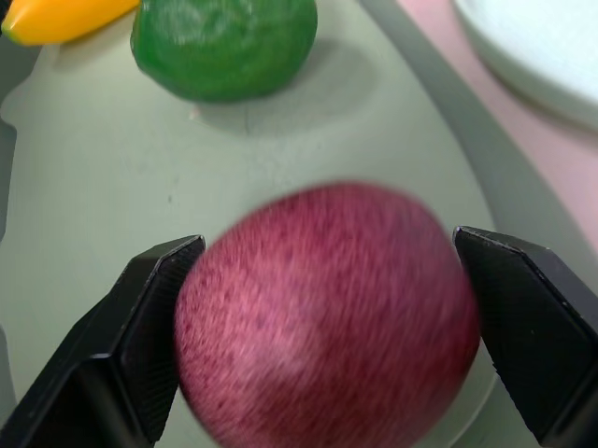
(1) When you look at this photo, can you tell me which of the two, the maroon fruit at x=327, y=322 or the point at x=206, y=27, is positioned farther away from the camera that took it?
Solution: point at x=206, y=27
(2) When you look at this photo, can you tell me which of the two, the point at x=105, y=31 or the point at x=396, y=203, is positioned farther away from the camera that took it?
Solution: point at x=105, y=31
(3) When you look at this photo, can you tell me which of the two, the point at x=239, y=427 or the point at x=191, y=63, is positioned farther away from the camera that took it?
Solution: point at x=191, y=63
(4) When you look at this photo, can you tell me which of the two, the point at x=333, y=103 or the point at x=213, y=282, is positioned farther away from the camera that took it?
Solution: point at x=333, y=103
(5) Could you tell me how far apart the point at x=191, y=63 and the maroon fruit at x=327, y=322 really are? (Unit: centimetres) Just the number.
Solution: 10.8
